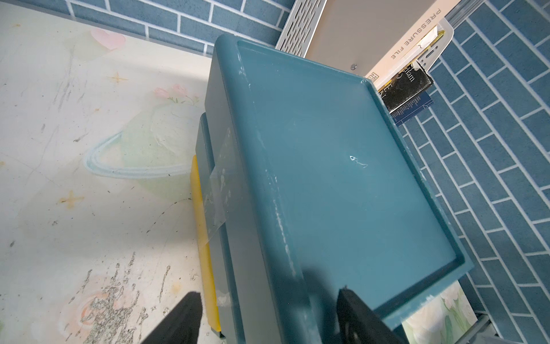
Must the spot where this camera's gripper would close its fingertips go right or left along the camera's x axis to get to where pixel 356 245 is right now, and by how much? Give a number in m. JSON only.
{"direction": "right", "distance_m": 0.055}

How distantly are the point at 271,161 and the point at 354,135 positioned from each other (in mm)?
97

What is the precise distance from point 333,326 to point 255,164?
0.274ft

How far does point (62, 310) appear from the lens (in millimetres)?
209

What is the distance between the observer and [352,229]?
0.411 feet

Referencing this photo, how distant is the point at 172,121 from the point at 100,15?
0.871ft

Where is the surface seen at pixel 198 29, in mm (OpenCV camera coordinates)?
(-164, -332, 444)

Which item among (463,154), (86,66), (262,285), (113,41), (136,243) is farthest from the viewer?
(463,154)

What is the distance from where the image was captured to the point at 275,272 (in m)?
0.086

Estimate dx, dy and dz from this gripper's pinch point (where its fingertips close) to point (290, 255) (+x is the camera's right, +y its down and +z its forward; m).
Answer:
(0.010, -0.019, -0.006)

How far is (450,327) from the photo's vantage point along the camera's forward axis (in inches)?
18.13

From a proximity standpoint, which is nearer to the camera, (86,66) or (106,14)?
(86,66)

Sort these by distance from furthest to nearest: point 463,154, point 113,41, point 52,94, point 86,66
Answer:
point 463,154 → point 113,41 → point 86,66 → point 52,94

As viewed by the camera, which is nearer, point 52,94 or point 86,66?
point 52,94

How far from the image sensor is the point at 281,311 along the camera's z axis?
3.20 inches

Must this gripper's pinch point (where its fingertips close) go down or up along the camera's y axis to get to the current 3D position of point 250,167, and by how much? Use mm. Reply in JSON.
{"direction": "up", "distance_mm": 59}

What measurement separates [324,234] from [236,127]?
0.081 meters

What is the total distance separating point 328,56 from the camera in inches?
12.87

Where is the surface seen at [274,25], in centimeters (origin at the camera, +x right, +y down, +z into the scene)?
(1.4, -36.2, 47.2)

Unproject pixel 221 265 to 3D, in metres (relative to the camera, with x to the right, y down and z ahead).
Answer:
(-0.041, 0.067, 0.168)

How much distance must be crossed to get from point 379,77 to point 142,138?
1.239 feet

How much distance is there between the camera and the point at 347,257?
4.46 inches

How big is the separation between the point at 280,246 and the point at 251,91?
0.326 ft

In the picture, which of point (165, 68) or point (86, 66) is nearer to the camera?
point (86, 66)

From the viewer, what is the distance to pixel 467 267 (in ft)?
0.531

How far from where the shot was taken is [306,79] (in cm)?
17.3

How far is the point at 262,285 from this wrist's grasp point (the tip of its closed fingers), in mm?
5
